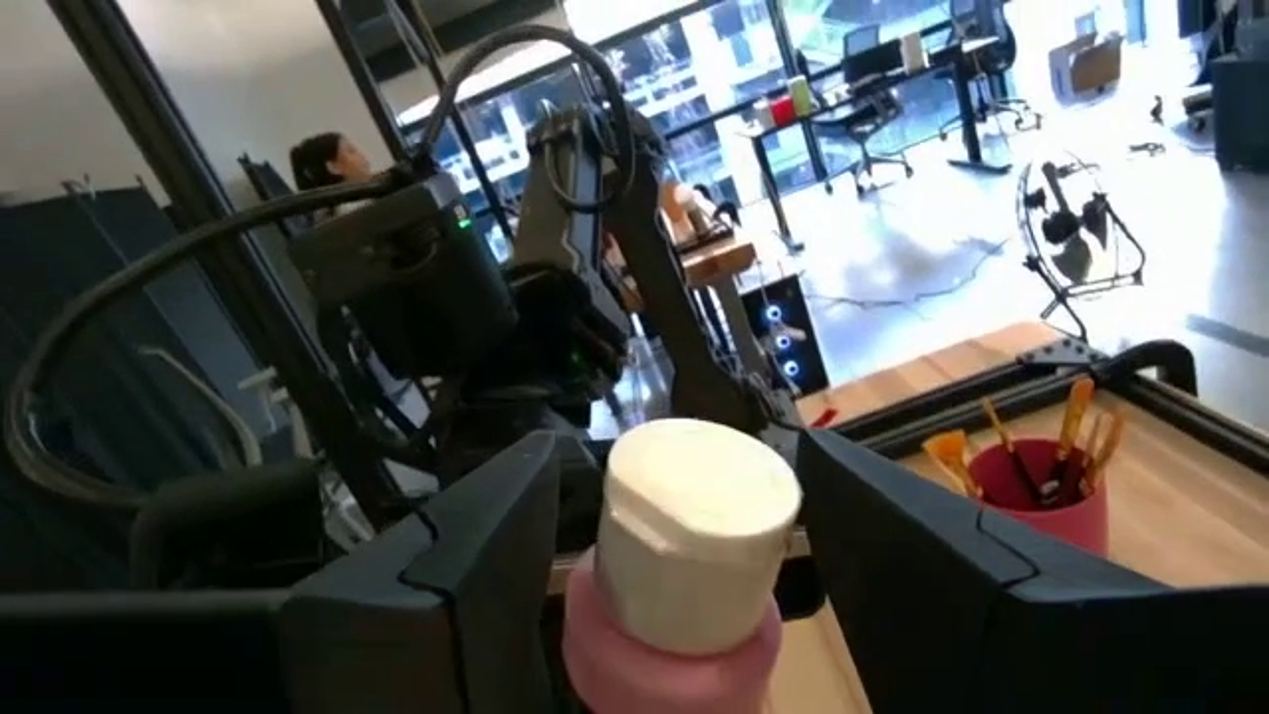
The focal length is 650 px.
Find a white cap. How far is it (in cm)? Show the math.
Position in the image: (702, 494)
Edge pixels: (603, 510), (779, 564)
Span in the image = sqrt((779 - 603)**2 + (564 - 510)**2) = 184 px
Physical span ~ 2.4 cm
Distance from the camera = focal length * physical span / span in the image = 650 * 2.4 / 184 = 8.5 cm
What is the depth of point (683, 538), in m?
0.078
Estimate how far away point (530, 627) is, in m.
0.086
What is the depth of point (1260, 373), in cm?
176.9
